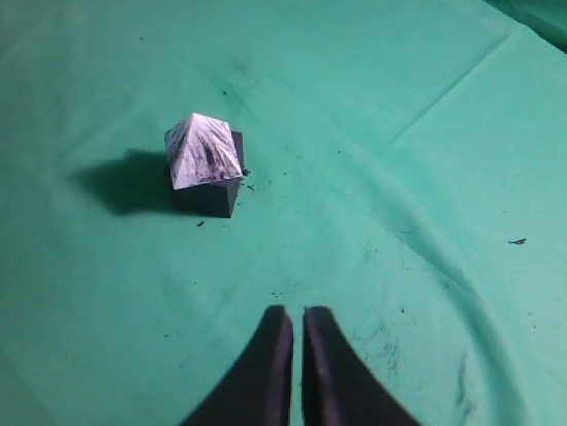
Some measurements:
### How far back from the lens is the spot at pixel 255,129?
554 mm

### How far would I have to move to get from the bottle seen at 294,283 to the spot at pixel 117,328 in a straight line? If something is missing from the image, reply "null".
null

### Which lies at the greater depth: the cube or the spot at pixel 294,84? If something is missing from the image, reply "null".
the spot at pixel 294,84

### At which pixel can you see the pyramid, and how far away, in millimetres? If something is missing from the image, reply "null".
201,150, 428 mm

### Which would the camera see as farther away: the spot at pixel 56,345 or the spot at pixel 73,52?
the spot at pixel 73,52

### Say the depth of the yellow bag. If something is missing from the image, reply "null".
null

